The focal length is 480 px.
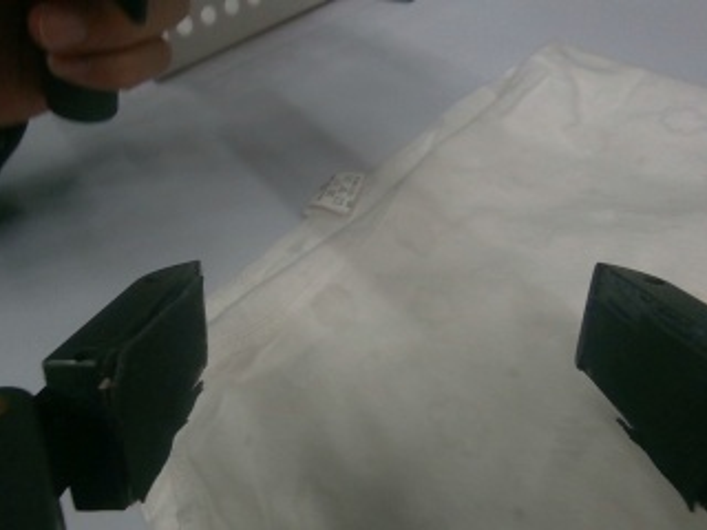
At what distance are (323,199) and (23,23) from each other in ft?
0.40

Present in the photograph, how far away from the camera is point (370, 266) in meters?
0.17

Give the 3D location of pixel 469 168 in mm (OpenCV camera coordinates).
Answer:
(47, -39, 197)

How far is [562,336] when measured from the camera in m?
0.14

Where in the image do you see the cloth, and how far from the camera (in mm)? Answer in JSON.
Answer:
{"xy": [496, 332], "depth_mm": 148}

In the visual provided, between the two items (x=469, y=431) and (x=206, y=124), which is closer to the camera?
(x=469, y=431)

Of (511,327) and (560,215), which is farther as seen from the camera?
(560,215)

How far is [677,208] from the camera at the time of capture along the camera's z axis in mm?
156

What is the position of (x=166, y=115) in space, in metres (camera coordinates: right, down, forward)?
(-0.098, -0.079, 0.250)

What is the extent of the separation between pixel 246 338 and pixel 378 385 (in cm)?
4.9

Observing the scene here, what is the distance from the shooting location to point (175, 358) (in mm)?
79

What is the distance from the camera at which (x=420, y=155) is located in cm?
21.2

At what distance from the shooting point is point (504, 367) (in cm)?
14.1

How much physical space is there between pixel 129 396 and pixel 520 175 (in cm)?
17.1

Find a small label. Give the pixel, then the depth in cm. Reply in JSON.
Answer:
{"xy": [339, 193], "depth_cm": 20.2}

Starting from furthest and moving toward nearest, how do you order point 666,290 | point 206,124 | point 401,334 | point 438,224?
point 206,124 → point 438,224 → point 401,334 → point 666,290

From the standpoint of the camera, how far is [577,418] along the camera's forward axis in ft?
0.42

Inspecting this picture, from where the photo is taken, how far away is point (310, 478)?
13.0cm

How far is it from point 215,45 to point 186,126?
66 mm
